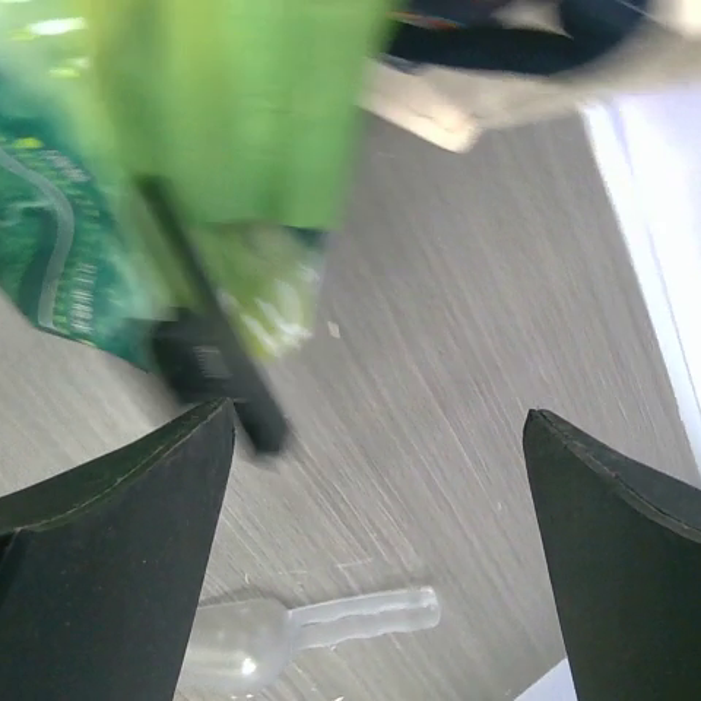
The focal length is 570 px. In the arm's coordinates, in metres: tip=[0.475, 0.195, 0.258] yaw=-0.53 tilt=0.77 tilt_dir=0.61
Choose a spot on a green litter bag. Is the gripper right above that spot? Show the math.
Green litter bag: pixel (263, 189)
Spot straight below the gripper: (244, 311)
Offset right in the picture ≈ -0.016 m (measured parallel to the ground, though from here the point appears right of the landing spot)
Offset up in the picture ≈ 0.063 m
Picture right, in the arm's axes = (cos(yaw), sin(yaw)) = (cos(-0.53), sin(-0.53)) = (0.863, -0.506)
Picture up, in the arm's axes = (-sin(yaw), cos(yaw)) = (0.506, 0.863)
Move = offset right × picture right + offset up × picture up = -0.016 × (0.863, -0.506) + 0.063 × (0.506, 0.863) = (0.018, 0.062) m
New position = tip + move = (0.475, 0.195) + (0.018, 0.062) = (0.493, 0.257) m
Length of the move = √(0.018² + 0.062²) = 0.065 m
Lined up (within 0.02 m)? 0.065 ≥ 0.02, so no
